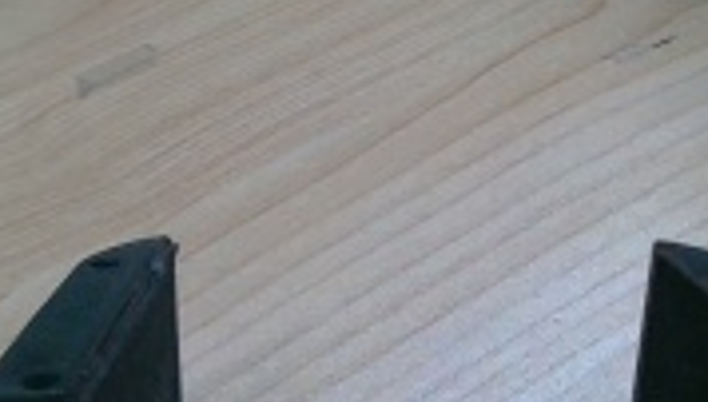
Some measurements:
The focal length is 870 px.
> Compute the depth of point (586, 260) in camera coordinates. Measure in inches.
6.3 inches
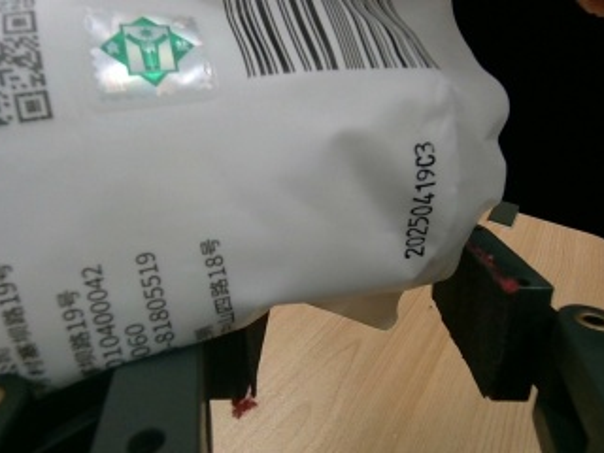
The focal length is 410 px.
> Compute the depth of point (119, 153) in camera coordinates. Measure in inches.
2.1 inches
